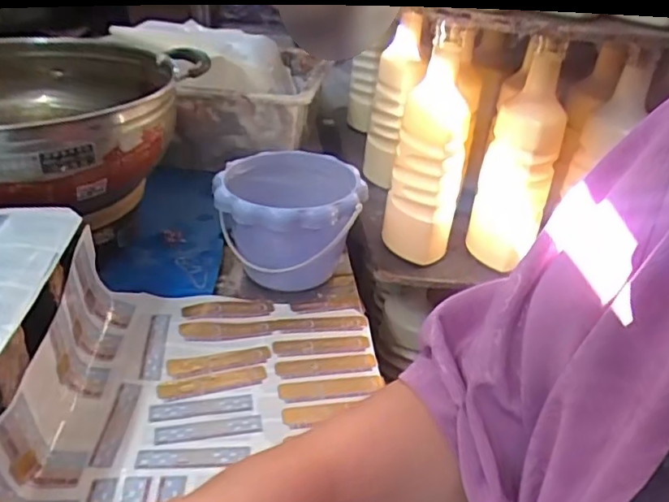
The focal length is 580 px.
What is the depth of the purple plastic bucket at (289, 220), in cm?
66.1
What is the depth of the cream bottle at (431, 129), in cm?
63.7
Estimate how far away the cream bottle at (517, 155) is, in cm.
63.0
